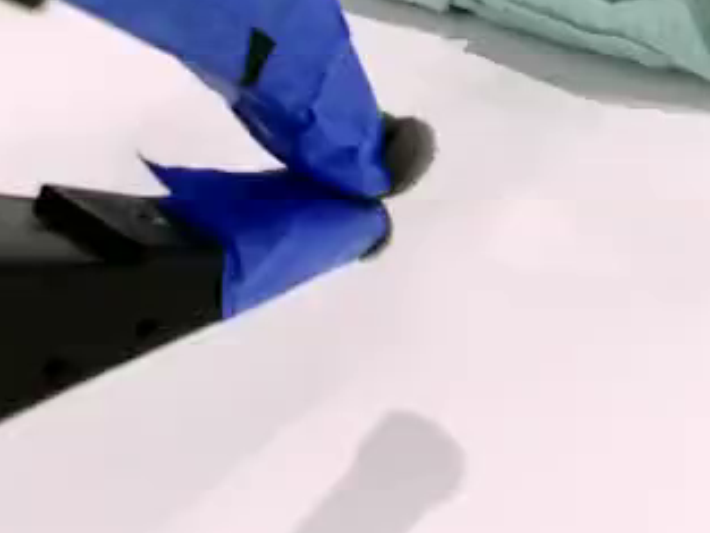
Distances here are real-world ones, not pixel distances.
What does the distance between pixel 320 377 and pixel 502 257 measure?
0.040 meters

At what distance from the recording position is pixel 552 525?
135 mm

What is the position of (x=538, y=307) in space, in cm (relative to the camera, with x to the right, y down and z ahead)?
(3.1, 0.8, 16.1)

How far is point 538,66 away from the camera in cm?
20.3

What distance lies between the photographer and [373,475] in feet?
0.507

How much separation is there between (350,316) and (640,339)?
2.17 inches

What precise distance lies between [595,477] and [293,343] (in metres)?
0.066

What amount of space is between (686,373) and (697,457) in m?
0.015

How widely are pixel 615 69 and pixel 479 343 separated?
7.3 centimetres

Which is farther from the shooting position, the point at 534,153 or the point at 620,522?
the point at 534,153

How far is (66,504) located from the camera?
18.1 cm

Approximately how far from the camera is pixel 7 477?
7.54 inches

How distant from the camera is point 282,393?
0.175 metres

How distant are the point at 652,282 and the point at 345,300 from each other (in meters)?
0.058

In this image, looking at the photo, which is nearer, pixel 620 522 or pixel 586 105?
pixel 620 522

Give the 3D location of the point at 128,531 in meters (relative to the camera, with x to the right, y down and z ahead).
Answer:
(-0.037, 0.048, 0.170)

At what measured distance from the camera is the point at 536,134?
0.621 ft

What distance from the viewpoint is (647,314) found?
15.0cm

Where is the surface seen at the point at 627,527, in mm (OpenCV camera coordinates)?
(37, 39, 129)

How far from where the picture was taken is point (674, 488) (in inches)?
5.11
